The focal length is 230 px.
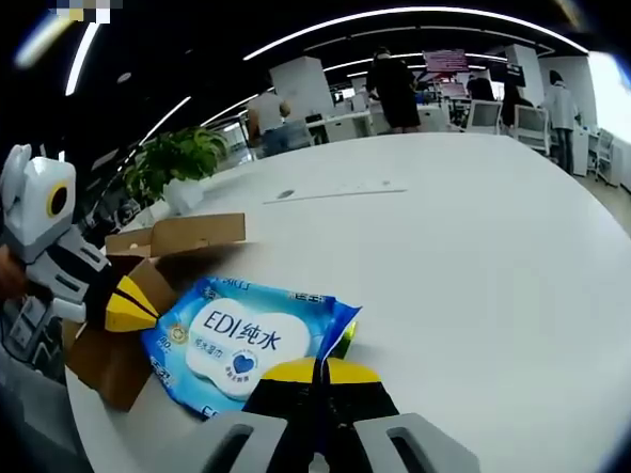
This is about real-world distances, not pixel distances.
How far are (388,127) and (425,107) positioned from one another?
65.0cm

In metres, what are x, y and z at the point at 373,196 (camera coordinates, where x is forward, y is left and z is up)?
(0.358, -0.094, 0.065)

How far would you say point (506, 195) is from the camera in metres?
0.25

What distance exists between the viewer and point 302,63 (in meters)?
4.39

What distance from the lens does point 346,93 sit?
5.31 metres

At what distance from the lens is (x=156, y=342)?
0.14 meters

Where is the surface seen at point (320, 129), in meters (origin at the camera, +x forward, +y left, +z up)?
(3.230, -0.078, 1.658)

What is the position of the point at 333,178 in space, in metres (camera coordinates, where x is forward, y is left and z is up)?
(0.490, -0.040, 0.128)

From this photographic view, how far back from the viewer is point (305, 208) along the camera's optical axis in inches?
15.40

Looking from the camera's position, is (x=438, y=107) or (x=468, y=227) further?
(x=438, y=107)

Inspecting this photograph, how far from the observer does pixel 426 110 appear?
7.536 feet

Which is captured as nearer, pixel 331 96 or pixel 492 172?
pixel 492 172

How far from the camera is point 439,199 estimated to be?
0.29m

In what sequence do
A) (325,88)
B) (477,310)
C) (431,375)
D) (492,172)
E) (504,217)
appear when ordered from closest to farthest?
(431,375), (477,310), (504,217), (492,172), (325,88)

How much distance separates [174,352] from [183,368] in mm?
18

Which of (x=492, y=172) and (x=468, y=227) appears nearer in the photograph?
(x=468, y=227)

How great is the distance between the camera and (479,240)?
7.83 inches

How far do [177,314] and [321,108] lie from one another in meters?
5.89

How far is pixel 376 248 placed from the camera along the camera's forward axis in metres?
0.24

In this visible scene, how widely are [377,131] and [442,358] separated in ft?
10.24

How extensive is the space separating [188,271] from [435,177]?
1.503 feet

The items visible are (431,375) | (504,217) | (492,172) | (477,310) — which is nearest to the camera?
(431,375)

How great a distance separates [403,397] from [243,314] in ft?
0.43
